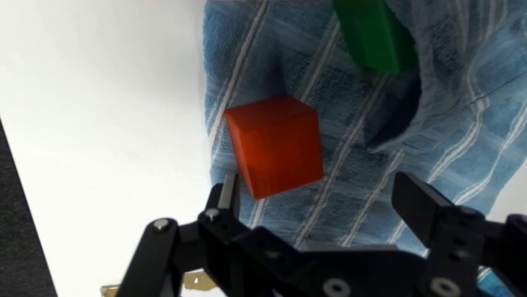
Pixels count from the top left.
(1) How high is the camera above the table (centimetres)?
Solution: About 20.1 cm.
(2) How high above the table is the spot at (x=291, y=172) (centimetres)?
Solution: About 5.5 cm.
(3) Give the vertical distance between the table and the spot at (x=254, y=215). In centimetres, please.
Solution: About 1.6 cm.
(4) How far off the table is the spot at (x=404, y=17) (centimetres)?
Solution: About 6.1 cm.
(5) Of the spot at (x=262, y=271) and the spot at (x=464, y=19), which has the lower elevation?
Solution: The spot at (x=464, y=19).
